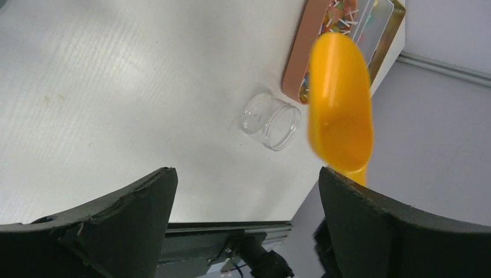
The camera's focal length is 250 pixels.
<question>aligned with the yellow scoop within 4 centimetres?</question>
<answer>no</answer>
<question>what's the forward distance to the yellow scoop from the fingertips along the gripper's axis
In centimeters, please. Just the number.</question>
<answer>8.7</answer>
